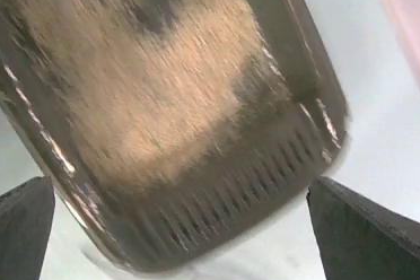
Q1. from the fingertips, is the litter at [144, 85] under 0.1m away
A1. no

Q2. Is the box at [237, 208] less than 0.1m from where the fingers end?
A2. no

